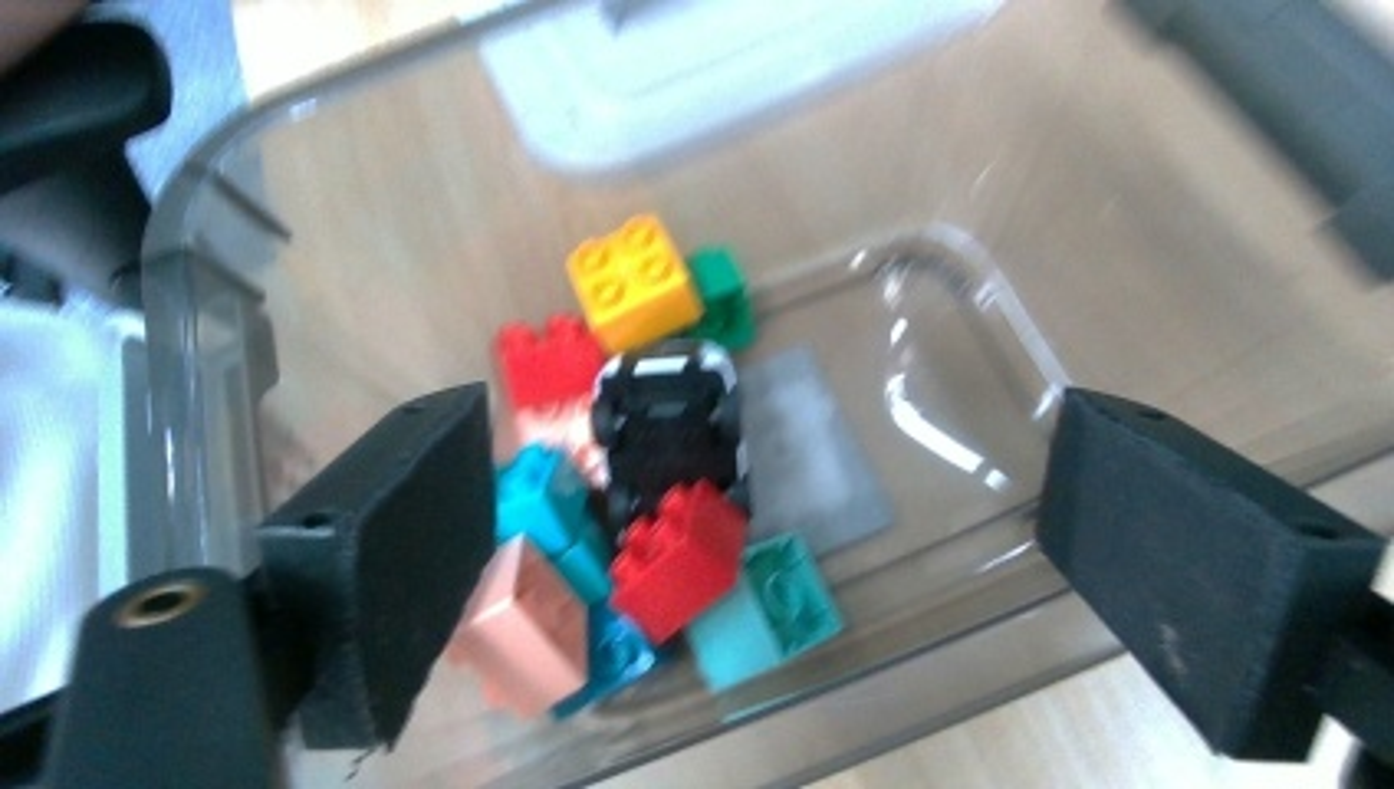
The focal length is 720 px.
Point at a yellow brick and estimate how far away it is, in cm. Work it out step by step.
Position in the image: (626, 271)
Endpoints: (608, 237), (658, 337)
Size in pixels = √((658 − 608)² + (337 − 237)²) = 112 px
Actual size ≈ 3.6 cm
Distance from the camera = focal length × actual size / size in pixels = 720 × 3.6 / 112 = 23.1 cm
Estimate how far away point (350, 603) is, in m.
0.062
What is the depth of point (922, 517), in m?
0.231
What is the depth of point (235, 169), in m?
0.156
